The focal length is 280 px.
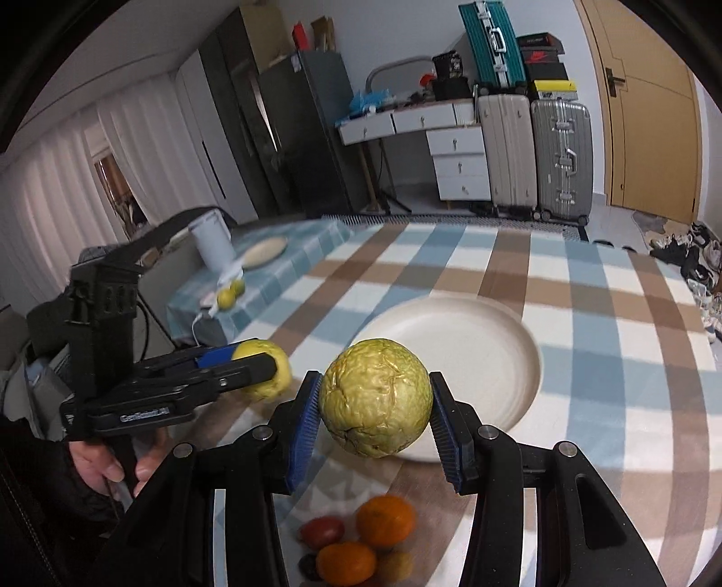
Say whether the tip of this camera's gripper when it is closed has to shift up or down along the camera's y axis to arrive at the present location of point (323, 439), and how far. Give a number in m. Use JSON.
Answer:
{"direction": "down", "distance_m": 0.089}

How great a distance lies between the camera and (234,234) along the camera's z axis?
1.76m

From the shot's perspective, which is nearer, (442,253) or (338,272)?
(442,253)

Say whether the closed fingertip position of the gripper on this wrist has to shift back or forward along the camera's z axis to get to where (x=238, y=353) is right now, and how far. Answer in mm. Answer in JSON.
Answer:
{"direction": "forward", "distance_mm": 43}

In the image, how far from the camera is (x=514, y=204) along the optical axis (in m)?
1.53

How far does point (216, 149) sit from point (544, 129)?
3.40m

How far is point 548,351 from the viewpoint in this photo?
0.26m

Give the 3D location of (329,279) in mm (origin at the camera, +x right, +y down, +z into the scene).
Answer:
(-81, -60, 493)

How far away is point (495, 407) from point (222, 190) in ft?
12.86

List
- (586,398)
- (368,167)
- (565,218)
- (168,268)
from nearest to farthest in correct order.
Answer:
(586,398) → (168,268) → (565,218) → (368,167)

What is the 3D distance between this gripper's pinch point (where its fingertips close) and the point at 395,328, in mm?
206

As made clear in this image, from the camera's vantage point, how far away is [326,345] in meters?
0.36

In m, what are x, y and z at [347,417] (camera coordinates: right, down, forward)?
(-0.009, 0.035, 0.088)

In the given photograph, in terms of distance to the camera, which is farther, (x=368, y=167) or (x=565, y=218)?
(x=368, y=167)

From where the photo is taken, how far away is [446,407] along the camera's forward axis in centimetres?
8.7

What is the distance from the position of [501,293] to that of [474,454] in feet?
1.06

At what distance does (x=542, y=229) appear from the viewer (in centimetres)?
138.1

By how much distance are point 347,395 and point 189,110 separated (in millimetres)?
4066

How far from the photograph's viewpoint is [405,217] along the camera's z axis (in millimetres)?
1948

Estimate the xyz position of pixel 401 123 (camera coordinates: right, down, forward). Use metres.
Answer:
(0.180, -1.240, 1.514)

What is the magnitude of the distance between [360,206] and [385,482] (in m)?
2.31

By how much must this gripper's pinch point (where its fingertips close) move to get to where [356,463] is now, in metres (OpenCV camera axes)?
(-0.017, 0.100, 0.095)

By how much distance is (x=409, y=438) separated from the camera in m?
0.09

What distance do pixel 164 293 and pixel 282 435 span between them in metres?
1.34

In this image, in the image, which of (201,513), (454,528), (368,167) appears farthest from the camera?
(368,167)

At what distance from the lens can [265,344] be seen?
0.19 meters
